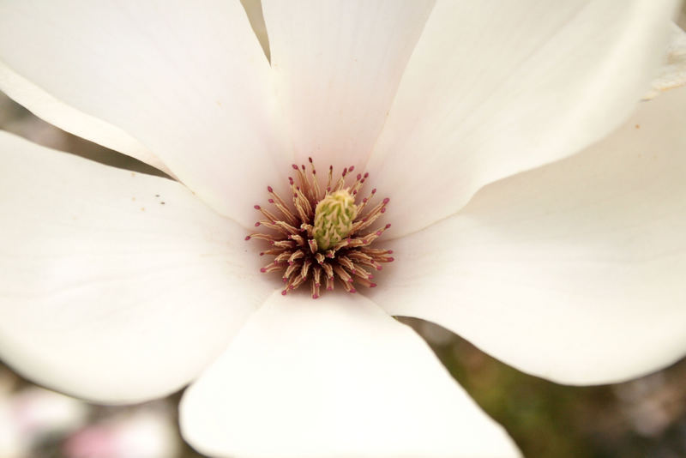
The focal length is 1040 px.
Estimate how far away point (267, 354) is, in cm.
16.8
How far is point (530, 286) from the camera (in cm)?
17.6
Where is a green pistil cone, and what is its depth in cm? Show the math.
Location: (333, 219)
Edges: (321, 249), (346, 189)
Apparent size = sqrt((346 - 321)**2 + (249 - 189)**2) = 65 px
Physical size ~ 1.2 cm
Depth = focal length * physical size / apparent size = 1040 * 1.2 / 65 = 19.2 cm
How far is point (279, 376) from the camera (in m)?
0.17
